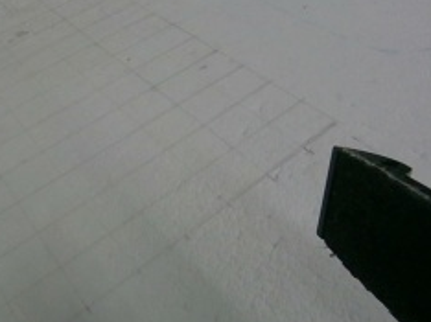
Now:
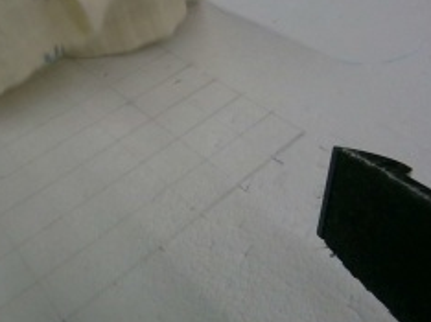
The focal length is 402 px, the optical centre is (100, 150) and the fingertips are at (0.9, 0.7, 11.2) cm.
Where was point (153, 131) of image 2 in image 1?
[178, 117]
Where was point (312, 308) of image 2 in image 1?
[344, 302]
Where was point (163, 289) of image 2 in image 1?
[188, 278]
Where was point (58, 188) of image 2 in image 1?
[80, 173]
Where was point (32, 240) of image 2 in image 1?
[54, 225]
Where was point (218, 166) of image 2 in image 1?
[246, 154]
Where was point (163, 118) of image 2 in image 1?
[188, 104]
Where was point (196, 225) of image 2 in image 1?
[222, 214]
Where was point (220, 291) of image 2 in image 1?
[248, 282]
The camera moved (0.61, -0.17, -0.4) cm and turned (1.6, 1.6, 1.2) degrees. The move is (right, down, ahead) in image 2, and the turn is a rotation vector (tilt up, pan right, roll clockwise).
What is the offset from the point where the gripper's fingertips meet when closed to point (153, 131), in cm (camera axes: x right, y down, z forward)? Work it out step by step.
Same point in image 1: (178, 117)
Lens distortion: small
Without the rotation = (178, 117) rotated by (-1.6, -1.6, -1.2) degrees = (166, 127)
Disparity in x = 166 - 153 = 13 px
Pixels from centre = 166 - 100 = 66 px
Depth = (focal length * move right - pixels from centre * move ahead) / disparity = (402 * 0.61 - 66 * (-0.4)) / 13 = (245.22 - (-26.4)) / 13 = 271.62 / 13 = 20.9 cm
Right of the camera = (x - centre x) * depth / focal length = (153 - 100) * 20.9 / 402 = 2.8 cm
Down from the camera = (y - centre y) * depth / focal length = (131 - 150) * 20.9 / 402 = -1.0 cm
From the fingertips = (right, down, depth) - fingertips = (2.8, -1.0, 20.9) - (0.9, 0.7, 11.2) = (1.9, -1.7, 9.7) cm
Between the fingers? no
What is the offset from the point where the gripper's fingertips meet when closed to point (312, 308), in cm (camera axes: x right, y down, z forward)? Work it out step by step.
Same point in image 1: (344, 302)
Lens distortion: small
Without the rotation = (344, 302) rotated by (-1.6, -1.6, -1.2) degrees = (335, 307)
Disparity in x = 335 - 312 = 23 px
Pixels from centre = 335 - 100 = 235 px
Depth = (focal length * move right - pixels from centre * move ahead) / disparity = (402 * 0.61 - 235 * (-0.4)) / 23 = (245.22 - (-94)) / 23 = 339.22 / 23 = 14.7 cm
Right of the camera = (x - centre x) * depth / focal length = (312 - 100) * 14.7 / 402 = 7.8 cm
Down from the camera = (y - centre y) * depth / focal length = (308 - 150) * 14.7 / 402 = 5.8 cm
From the fingertips = (right, down, depth) - fingertips = (7.8, 5.8, 14.7) - (0.9, 0.7, 11.2) = (6.9, 5.1, 3.5) cm
Between the fingers? no
